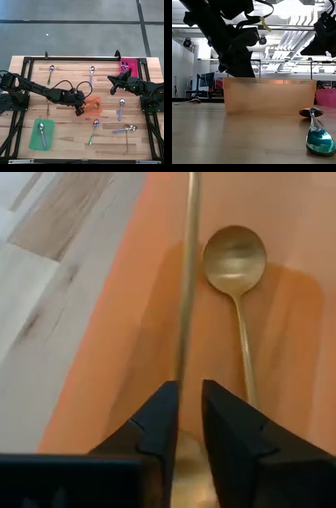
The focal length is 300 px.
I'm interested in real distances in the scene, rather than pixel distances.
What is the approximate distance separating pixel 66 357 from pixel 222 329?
89 millimetres

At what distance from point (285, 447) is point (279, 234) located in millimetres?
168

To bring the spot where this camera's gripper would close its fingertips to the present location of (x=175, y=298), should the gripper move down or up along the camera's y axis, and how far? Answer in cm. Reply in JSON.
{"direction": "up", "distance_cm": 4.4}

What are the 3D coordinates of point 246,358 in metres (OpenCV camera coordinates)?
(0.044, 0.010, 0.168)

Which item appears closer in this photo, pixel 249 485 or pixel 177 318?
pixel 249 485

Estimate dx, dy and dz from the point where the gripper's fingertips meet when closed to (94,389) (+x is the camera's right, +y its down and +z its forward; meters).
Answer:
(-0.048, 0.006, 0.051)

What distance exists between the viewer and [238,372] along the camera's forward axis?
168 millimetres

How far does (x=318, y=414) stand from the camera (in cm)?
16.4

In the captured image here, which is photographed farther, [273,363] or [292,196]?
[292,196]

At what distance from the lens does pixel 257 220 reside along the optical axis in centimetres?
19.5

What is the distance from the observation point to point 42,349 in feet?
0.548

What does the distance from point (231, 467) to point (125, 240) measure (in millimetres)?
157

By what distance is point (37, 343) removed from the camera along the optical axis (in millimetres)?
168

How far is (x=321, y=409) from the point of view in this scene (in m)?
0.165

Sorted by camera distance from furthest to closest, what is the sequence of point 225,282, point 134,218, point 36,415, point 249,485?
point 134,218 → point 225,282 → point 36,415 → point 249,485

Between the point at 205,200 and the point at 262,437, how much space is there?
17.4 cm

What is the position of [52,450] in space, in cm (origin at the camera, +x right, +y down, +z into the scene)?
(-5.8, 5.5, 15.0)

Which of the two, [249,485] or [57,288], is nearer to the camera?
[249,485]

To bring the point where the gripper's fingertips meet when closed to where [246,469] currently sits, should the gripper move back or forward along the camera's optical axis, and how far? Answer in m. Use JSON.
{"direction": "back", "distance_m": 0.046}

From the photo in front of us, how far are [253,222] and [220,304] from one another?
0.061 meters

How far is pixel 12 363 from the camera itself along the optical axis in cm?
16.3

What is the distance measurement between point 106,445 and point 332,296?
17.5 centimetres

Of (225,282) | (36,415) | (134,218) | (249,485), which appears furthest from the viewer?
(134,218)

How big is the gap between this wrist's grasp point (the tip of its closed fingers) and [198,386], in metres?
0.055

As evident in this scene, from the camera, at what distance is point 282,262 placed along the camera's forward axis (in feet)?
0.625

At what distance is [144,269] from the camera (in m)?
0.182

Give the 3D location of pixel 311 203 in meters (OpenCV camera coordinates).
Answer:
(0.098, -0.094, 0.207)
